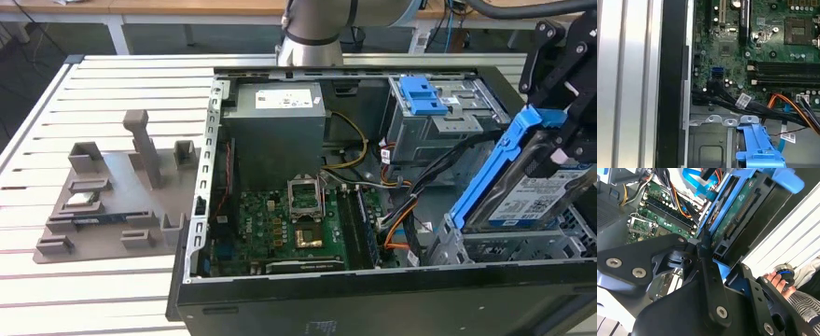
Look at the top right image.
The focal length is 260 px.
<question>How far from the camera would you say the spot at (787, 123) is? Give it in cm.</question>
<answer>Approximately 33.8 centimeters.</answer>
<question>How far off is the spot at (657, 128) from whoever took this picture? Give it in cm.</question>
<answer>Approximately 23.5 centimeters.</answer>
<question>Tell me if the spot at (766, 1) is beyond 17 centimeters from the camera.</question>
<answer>Yes.</answer>
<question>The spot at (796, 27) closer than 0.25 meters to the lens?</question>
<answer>No.</answer>
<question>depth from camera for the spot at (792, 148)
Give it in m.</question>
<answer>Approximately 0.391 meters.</answer>
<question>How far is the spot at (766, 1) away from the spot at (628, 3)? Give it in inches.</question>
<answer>Approximately 8.7 inches.</answer>
